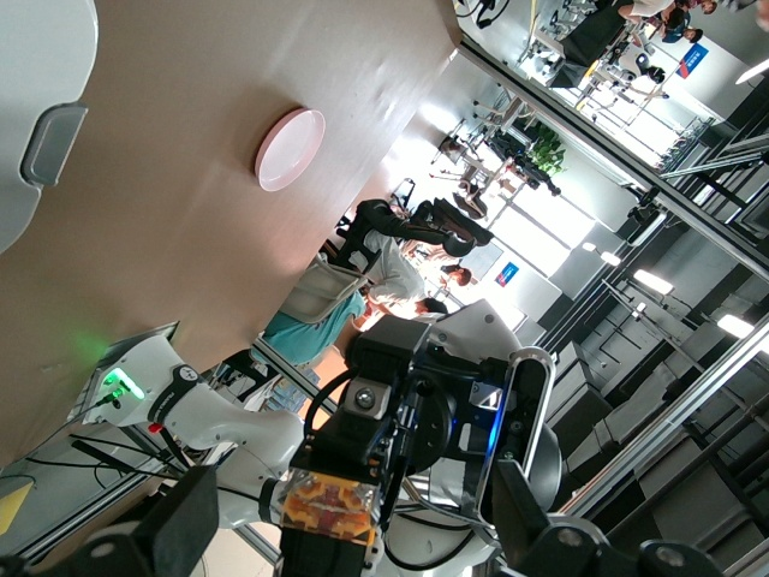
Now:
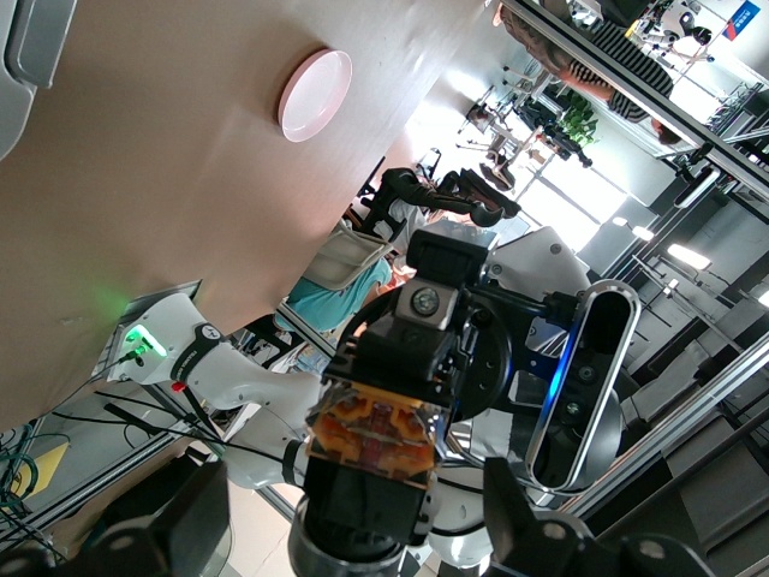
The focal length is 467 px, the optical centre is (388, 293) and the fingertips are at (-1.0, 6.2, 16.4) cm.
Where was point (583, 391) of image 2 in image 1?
[515, 441]
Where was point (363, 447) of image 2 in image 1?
[320, 517]
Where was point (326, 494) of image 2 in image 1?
[295, 552]
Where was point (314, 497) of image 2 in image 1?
[287, 555]
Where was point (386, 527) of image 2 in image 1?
[339, 574]
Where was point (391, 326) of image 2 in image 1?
[339, 421]
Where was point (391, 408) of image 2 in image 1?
[338, 487]
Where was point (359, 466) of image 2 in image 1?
[318, 531]
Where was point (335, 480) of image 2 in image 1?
[302, 542]
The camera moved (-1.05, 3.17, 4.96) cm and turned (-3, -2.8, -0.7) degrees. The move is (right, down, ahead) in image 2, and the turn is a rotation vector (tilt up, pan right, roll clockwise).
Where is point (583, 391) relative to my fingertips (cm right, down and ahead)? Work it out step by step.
Match in image 1: (515, 441)
Lens distortion: small
Without the rotation = (515, 441) rotated by (3, 2.8, 0.7) degrees = (536, 418)
Shift in x = 536 - 583 = -47 px
Pixels from centre = 536 - 388 = 148 px
Depth = (focal length * move right - pixels from centre * move ahead) / shift = (467 * (-1.05) - 148 * 4.96) / (-47) = (-490.35 - 734.08) / (-47) = -1224.43 / (-47) = 26.1 cm
Right of the camera = (x - centre x) * depth / focal length = (583 - 388) * 26.1 / 467 = 10.9 cm
Down from the camera = (y - centre y) * depth / focal length = (391 - 293) * 26.1 / 467 = 5.5 cm
Offset = (right, down, depth) - fingertips = (10.9, 5.5, 26.1) - (-1.0, 6.2, 16.4) = (11.9, -0.7, 9.7) cm
Would the fingertips close on that exact spot? no
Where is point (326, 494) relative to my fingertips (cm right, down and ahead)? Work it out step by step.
Match in image 1: (295, 552)
Lens distortion: small
Without the rotation = (295, 552) rotated by (3, 2.8, 0.7) degrees = (318, 518)
Shift in y = 518 - 494 = 24 px
Pixels from centre = 518 - 293 = 225 px
Depth = (focal length * move down - pixels from centre * move ahead) / shift = (467 * 3.17 - 225 * 4.96) / 24 = (1480.39 - 1116) / 24 = 364.39 / 24 = 15.2 cm
Right of the camera = (x - centre x) * depth / focal length = (326 - 388) * 15.2 / 467 = -2.0 cm
Down from the camera = (y - centre y) * depth / focal length = (494 - 293) * 15.2 / 467 = 6.5 cm
Offset = (right, down, depth) - fingertips = (-2.0, 6.5, 15.2) - (-1.0, 6.2, 16.4) = (-1.0, 0.3, -1.2) cm
Would the fingertips close on that exact spot? yes
